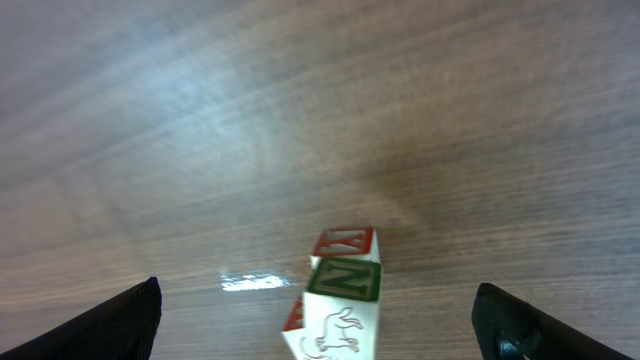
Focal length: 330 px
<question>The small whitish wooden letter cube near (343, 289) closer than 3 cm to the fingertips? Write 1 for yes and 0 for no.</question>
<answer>0</answer>
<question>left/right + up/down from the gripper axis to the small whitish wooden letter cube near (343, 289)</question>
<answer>1.1 cm right, 2.7 cm down</answer>
